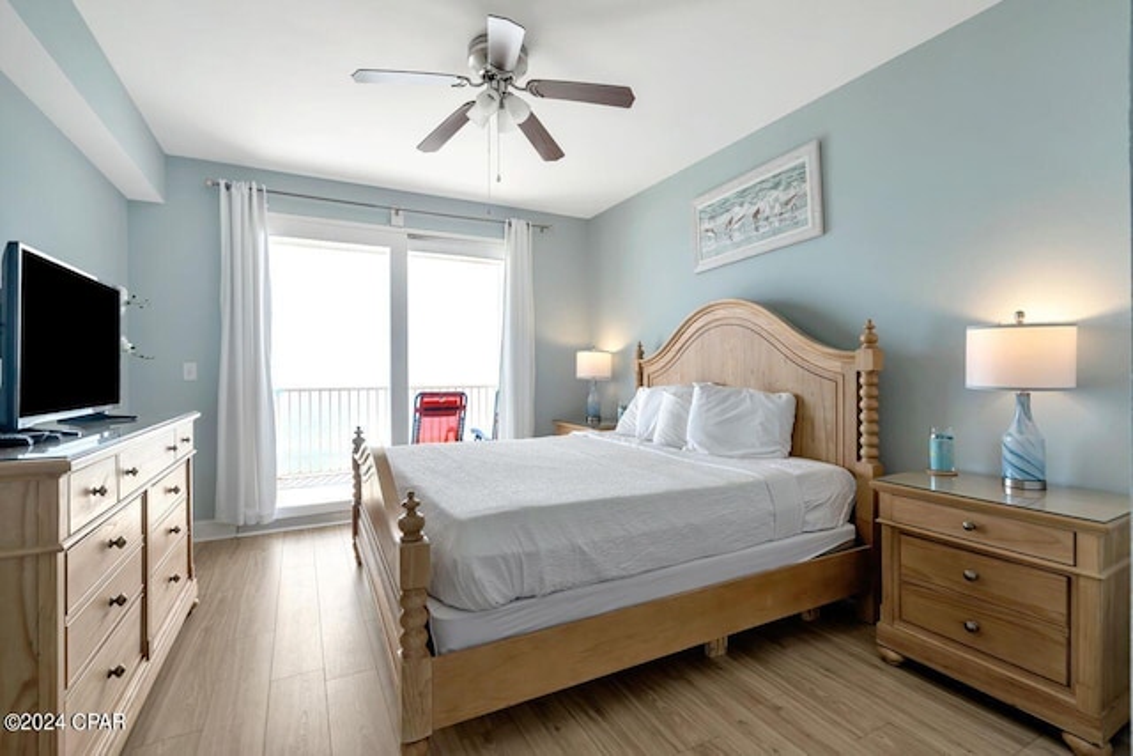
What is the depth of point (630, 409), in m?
3.768
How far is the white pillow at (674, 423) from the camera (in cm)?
317.2
